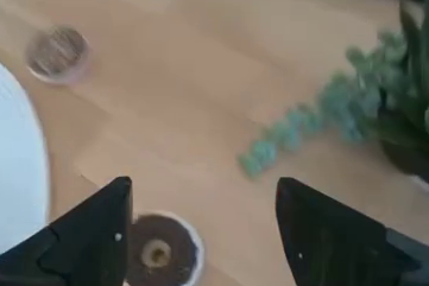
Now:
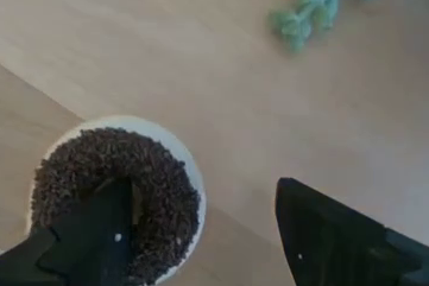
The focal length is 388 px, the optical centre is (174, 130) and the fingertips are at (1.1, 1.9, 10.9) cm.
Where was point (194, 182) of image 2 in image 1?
[195, 240]
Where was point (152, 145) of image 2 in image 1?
[172, 221]
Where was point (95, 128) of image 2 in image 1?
[145, 214]
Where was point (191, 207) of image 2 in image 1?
[193, 252]
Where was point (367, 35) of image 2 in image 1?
[293, 169]
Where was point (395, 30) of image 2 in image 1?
[308, 167]
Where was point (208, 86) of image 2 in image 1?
[204, 194]
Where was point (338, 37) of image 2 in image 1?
[275, 170]
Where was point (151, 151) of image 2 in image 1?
[171, 224]
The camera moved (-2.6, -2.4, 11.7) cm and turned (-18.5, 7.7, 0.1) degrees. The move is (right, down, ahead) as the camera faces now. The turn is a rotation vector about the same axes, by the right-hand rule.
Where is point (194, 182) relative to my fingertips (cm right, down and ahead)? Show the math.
Match in image 1: (195, 240)
Lens distortion: small
Corrected for the turn = (195, 240) rotated by (18.5, -7.7, -0.1) degrees = (143, 112)
Disparity in y = 112 - 182 = -70 px
Pixels from centre = 112 - 130 = -18 px
Depth = (focal length × move down - pixels from centre × move ahead) / disparity = (388 × (-2.4) - (-18) × 11.7) / (-70) = (-931.2 - (-210.6)) / (-70) = -720.6 / (-70) = 10.3 cm
Right of the camera = (x - centre x) × depth / focal length = (194 - 174) × 10.3 / 388 = 0.5 cm
Down from the camera = (y - centre y) × depth / focal length = (182 - 130) × 10.3 / 388 = 1.4 cm
Offset = (right, down, depth) - fingertips = (0.5, 1.4, 10.3) - (1.1, 1.9, 10.9) = (-0.6, -0.5, -0.6) cm
If I closed now, would that point be between the fingertips? yes
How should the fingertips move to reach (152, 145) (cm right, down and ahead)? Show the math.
Match in image 1: (172, 221)
Lens distortion: small
Corrected for the turn = (172, 221) rotated by (18.5, -7.7, -0.1) degrees = (120, 94)
Disparity in y = 94 - 145 = -51 px
Pixels from centre = 94 - 130 = -36 px
Depth = (focal length × move down - pixels from centre × move ahead) / disparity = (388 × (-2.4) - (-36) × 11.7) / (-51) = (-931.2 - (-421.2)) / (-51) = -510 / (-51) = 10.0 cm
Right of the camera = (x - centre x) × depth / focal length = (152 - 174) × 10.0 / 388 = -0.6 cm
Down from the camera = (y - centre y) × depth / focal length = (145 - 130) × 10.0 / 388 = 0.4 cm
Offset = (right, down, depth) - fingertips = (-0.6, 0.4, 10.0) - (1.1, 1.9, 10.9) = (-1.7, -1.5, -0.9) cm
If I closed now, would that point be between the fingertips? maybe
